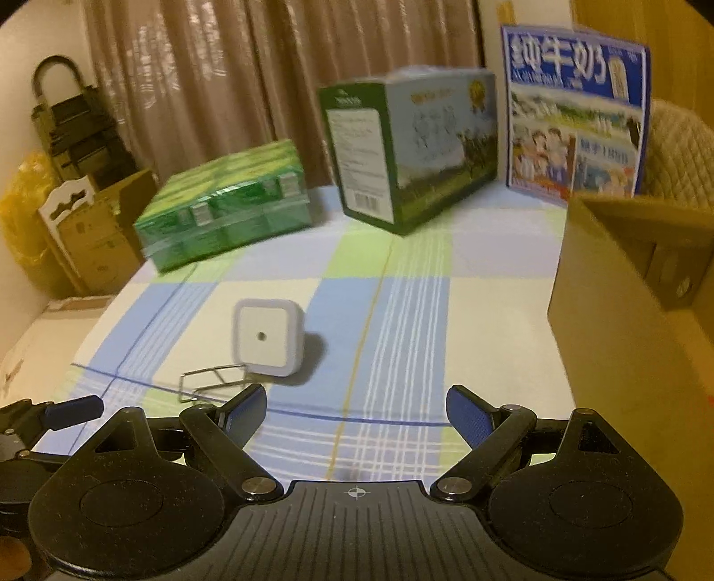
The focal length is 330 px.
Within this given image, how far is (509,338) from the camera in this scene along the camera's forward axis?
0.905 feet

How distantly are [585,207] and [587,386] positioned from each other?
0.413 feet

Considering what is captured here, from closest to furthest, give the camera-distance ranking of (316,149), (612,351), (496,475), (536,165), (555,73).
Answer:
1. (496,475)
2. (612,351)
3. (555,73)
4. (536,165)
5. (316,149)

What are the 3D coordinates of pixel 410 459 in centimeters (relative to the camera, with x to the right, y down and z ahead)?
(3.8, 10.4, 21.4)

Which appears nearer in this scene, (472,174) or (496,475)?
(496,475)

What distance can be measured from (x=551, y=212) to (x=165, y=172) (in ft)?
5.782

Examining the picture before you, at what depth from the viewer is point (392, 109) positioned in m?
0.317

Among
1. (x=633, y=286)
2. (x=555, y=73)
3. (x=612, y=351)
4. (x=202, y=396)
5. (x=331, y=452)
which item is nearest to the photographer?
(x=633, y=286)

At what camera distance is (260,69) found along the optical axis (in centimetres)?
107.2

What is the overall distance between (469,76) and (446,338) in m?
0.379

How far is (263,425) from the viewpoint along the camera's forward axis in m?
0.253

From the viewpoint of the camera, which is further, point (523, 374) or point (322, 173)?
point (322, 173)

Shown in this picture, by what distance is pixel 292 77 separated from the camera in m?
1.090

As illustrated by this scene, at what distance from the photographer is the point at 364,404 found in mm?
255

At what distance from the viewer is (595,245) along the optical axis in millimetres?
173

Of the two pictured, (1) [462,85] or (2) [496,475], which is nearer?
(2) [496,475]

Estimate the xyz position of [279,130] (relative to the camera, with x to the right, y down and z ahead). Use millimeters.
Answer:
(-317, -739, 1220)

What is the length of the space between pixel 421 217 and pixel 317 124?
41.06 inches

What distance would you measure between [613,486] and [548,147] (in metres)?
0.504

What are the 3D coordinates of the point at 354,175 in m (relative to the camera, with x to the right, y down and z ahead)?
(-0.002, -0.178, 0.421)

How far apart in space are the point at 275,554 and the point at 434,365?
0.244 meters

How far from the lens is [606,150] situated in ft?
1.062

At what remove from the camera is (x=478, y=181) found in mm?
491
